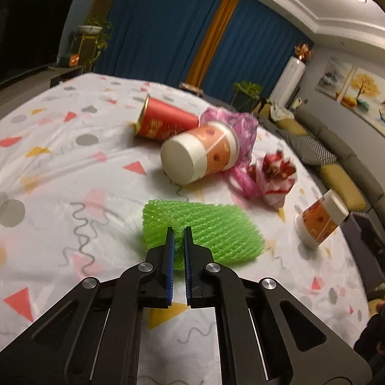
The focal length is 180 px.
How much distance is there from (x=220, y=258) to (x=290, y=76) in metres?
3.573

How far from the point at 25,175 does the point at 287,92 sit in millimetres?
3607

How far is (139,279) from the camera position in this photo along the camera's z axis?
0.216ft

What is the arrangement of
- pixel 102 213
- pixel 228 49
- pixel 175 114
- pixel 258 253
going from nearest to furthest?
pixel 102 213 → pixel 258 253 → pixel 175 114 → pixel 228 49

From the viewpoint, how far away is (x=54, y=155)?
6.38 inches

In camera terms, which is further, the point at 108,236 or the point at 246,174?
the point at 246,174

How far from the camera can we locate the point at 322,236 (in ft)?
0.730

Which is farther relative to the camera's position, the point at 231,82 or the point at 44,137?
the point at 231,82

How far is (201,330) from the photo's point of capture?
0.110 metres

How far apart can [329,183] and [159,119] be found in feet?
6.354

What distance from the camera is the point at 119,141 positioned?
22.7 cm

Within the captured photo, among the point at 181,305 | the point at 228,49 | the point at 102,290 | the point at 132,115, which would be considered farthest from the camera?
the point at 228,49

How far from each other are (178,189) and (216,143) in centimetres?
6.9

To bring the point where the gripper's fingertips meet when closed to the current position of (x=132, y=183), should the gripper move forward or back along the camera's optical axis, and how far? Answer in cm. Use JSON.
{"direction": "forward", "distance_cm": 5.5}

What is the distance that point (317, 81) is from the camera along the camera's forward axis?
7.071ft

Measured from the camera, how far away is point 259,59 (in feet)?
8.016

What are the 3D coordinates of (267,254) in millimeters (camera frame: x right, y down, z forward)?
(90, 73, 193)

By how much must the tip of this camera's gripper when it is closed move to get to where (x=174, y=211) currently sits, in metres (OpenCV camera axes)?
(-0.005, -0.017, 0.007)

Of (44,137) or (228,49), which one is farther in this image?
(228,49)

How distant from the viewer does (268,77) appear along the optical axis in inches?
106.34

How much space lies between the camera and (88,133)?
21.3 centimetres

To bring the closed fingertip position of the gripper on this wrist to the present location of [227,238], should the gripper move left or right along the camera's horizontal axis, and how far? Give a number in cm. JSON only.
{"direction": "right", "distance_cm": 3.9}

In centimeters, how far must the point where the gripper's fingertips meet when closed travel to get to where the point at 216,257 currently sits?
3.4

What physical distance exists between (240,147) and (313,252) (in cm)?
20.7

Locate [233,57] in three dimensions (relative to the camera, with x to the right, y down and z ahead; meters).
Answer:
(0.758, -2.341, 2.443)

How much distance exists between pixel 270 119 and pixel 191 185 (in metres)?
2.768

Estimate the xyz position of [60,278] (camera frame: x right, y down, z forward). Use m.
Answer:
(-0.093, 0.063, 0.093)
